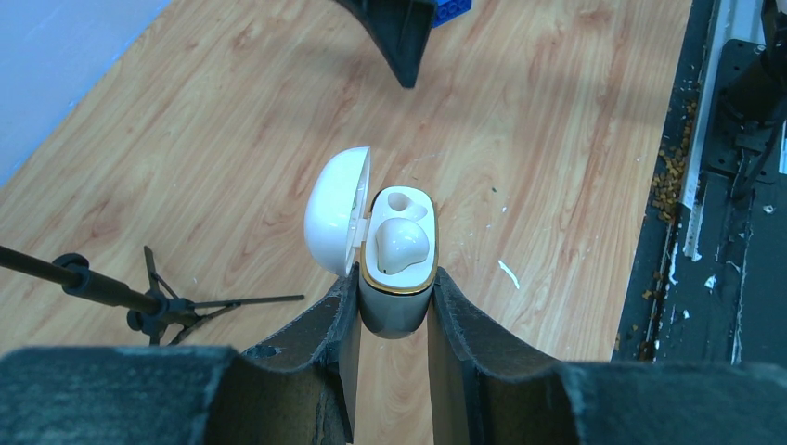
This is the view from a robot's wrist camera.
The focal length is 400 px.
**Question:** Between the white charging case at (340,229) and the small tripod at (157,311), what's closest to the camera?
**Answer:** the white charging case

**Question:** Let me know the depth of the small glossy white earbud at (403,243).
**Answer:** about 110 millimeters

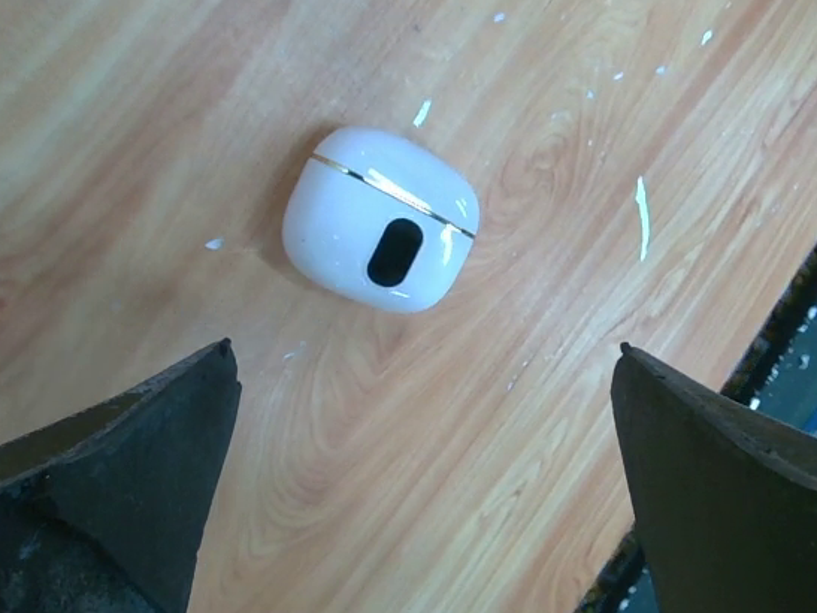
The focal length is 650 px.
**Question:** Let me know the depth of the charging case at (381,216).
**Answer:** about 164 millimeters

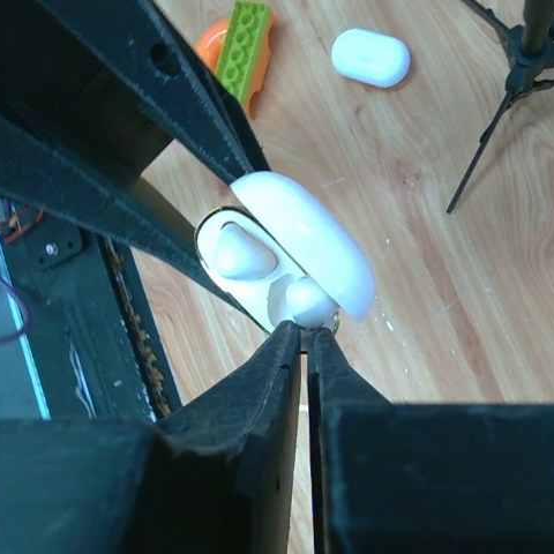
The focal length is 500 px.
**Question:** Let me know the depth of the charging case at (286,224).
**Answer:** about 130 millimeters

